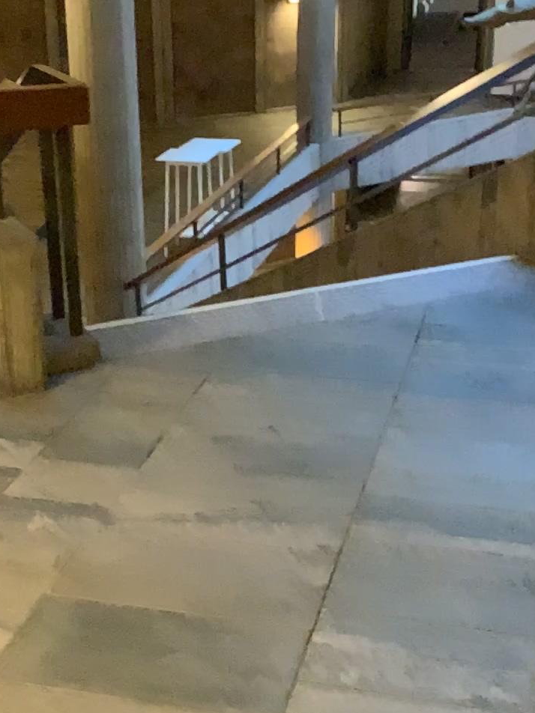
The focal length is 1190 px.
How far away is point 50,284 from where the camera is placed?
3.82 meters

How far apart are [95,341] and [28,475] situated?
36.5 inches

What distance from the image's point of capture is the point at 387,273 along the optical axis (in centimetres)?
473

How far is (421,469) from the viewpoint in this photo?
3146mm

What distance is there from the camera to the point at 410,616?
254 cm

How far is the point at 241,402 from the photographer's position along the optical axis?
141 inches

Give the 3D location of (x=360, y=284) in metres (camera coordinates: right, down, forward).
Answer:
(0.35, -0.28, 4.61)

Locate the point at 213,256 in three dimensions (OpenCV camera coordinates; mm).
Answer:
(-221, -409, 4860)

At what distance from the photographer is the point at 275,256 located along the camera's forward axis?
4.98 m

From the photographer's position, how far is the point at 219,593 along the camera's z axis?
8.64 feet

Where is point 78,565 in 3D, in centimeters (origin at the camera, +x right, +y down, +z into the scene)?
(-43, 48, 274)

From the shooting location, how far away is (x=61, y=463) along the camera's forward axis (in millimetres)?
3213

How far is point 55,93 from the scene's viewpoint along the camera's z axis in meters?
3.49
